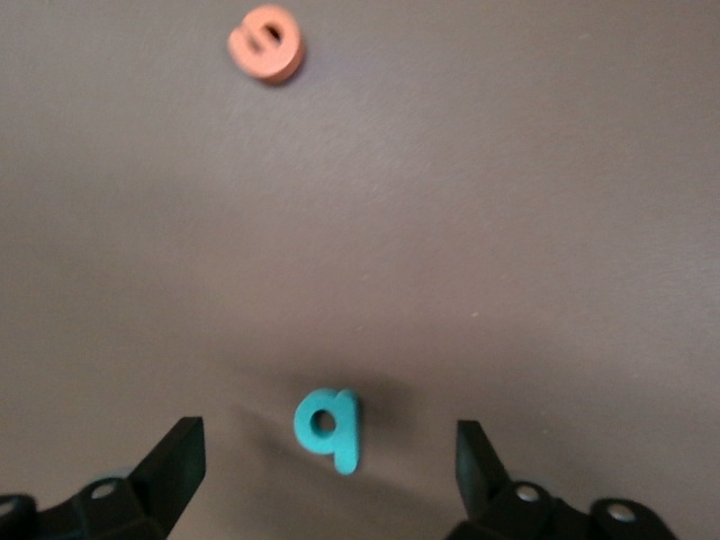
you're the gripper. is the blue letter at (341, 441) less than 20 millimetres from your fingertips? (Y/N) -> Y
